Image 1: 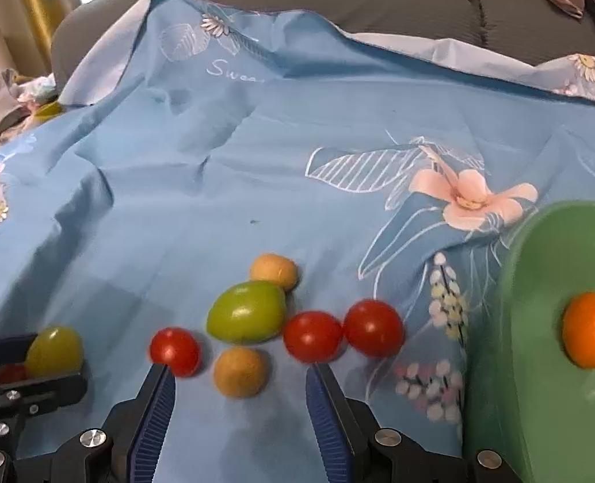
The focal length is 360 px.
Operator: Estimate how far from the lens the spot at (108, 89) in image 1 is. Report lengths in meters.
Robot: 0.520
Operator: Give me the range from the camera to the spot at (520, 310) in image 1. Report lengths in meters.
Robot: 0.166
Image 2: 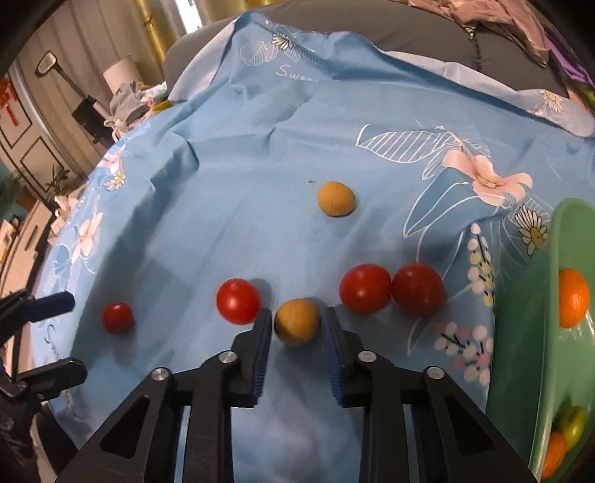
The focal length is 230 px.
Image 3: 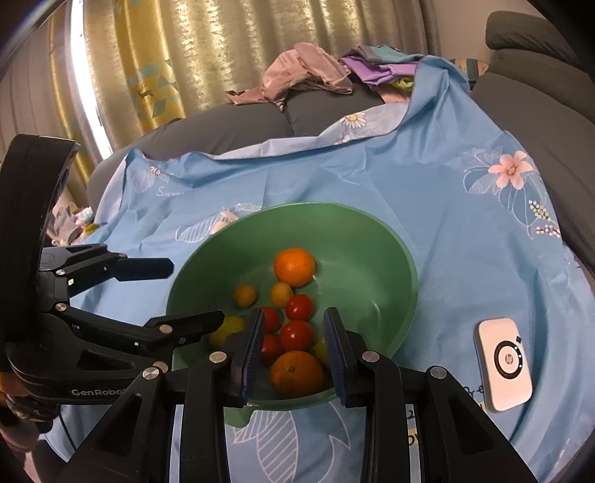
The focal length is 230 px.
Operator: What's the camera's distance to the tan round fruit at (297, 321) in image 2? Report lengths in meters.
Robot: 0.112
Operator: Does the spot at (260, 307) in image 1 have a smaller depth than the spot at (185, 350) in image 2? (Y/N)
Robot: N
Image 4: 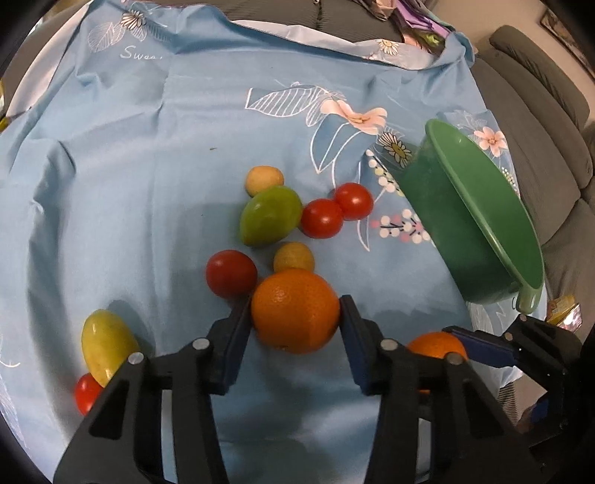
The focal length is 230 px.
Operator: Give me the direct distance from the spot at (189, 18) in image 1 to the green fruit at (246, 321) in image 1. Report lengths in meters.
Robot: 0.500
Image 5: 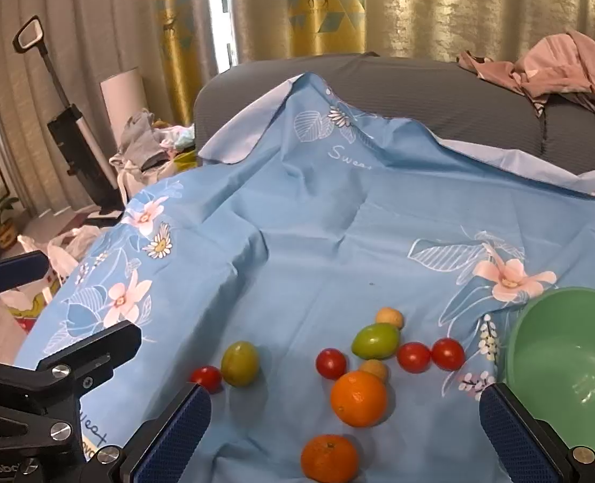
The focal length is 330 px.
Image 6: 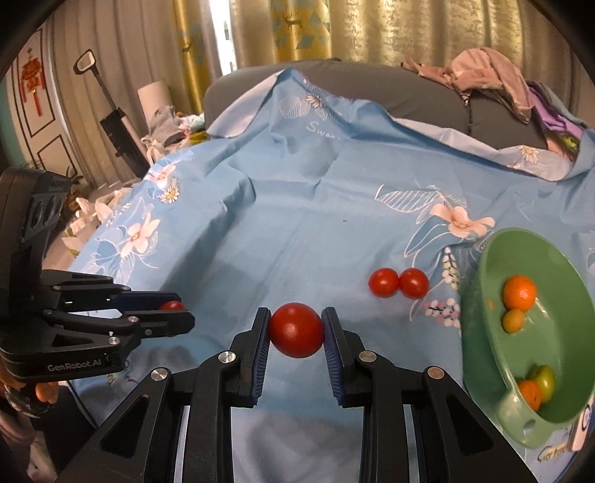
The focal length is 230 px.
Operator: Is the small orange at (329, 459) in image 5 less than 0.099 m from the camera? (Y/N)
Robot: N
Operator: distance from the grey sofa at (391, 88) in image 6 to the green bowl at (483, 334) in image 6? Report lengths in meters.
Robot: 0.561
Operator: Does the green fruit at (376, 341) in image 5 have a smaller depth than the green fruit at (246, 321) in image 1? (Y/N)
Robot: N
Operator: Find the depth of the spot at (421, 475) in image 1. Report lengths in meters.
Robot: 0.061
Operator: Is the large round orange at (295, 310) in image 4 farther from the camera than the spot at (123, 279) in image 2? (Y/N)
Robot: N
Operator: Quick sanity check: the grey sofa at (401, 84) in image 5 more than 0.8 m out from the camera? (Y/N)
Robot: N
